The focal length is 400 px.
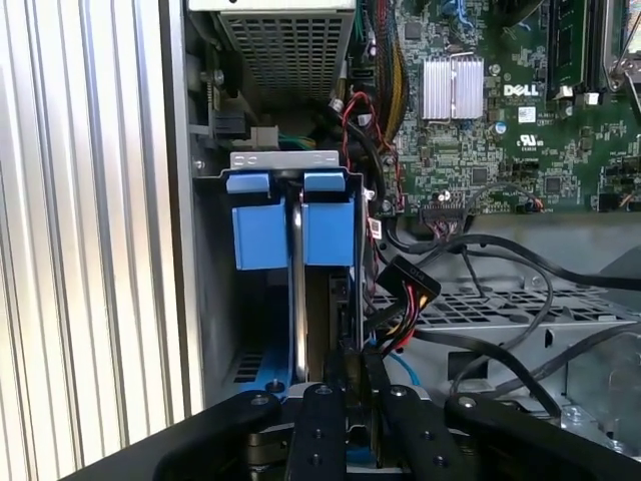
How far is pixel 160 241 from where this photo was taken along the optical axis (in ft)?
1.036

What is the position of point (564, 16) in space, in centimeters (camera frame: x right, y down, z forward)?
(17.4, -16.3, 27.8)

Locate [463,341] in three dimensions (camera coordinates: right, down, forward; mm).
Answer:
(81, 54, 223)

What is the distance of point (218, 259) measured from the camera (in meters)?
0.194

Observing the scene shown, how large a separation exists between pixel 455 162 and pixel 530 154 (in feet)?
0.195

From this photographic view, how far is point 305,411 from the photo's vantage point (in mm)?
94

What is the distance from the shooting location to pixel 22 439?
325mm

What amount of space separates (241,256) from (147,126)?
0.201 meters

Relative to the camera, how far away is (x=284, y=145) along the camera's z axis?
0.734 feet

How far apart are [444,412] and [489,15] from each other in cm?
30.0

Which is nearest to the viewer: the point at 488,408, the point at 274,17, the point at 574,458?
the point at 574,458

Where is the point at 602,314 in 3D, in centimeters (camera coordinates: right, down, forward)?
(17.6, 4.3, 24.5)

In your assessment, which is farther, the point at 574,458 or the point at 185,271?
the point at 185,271

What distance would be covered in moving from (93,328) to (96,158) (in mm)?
136

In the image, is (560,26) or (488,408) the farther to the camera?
(560,26)

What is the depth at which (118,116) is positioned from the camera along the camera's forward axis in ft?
1.000

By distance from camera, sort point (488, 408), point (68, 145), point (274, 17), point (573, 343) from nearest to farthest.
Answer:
point (488, 408)
point (274, 17)
point (573, 343)
point (68, 145)

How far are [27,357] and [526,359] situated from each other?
0.372 meters

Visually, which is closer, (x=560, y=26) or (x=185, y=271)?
(x=185, y=271)

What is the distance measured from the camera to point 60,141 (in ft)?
1.000

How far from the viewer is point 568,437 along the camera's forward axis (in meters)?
0.081

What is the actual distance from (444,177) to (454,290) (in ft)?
0.297

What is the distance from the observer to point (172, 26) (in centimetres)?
14.2
